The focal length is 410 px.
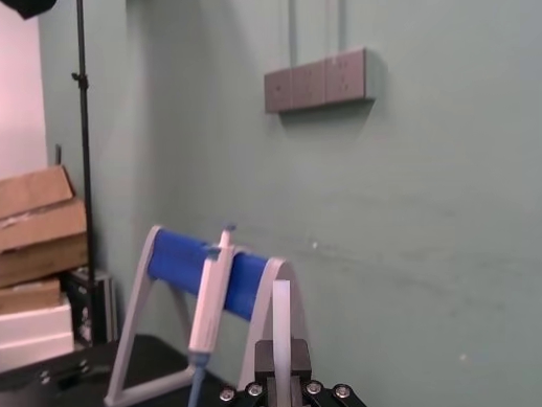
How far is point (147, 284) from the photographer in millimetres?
620

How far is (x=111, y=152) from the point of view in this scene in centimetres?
161.9

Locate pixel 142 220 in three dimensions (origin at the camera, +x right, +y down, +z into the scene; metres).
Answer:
(-0.463, 0.060, 1.471)

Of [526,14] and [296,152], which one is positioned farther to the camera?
[296,152]

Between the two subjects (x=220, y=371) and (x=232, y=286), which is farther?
(x=220, y=371)

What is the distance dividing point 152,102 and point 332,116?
0.76 m

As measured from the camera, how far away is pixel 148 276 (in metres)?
0.62

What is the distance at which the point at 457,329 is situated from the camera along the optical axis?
66.9 cm

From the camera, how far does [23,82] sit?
224.9cm

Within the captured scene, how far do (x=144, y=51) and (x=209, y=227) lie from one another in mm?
654

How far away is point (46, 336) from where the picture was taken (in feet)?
5.17

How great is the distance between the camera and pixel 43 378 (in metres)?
0.43

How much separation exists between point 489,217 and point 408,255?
150 millimetres

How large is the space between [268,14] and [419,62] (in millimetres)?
397

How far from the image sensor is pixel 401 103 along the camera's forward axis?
708 mm

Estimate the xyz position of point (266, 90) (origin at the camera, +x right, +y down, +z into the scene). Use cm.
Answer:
(-1.1, -24.7, 90.0)

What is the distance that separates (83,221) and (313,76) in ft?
4.38

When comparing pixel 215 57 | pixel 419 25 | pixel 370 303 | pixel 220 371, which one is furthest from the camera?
pixel 220 371

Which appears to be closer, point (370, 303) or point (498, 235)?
point (498, 235)

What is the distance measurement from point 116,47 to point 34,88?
1.09 meters

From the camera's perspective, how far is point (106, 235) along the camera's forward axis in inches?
68.59

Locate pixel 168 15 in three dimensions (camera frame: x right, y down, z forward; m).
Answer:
(-0.307, -0.568, 1.224)

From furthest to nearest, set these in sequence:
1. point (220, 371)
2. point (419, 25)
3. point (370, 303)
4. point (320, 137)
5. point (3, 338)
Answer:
point (3, 338), point (220, 371), point (320, 137), point (370, 303), point (419, 25)
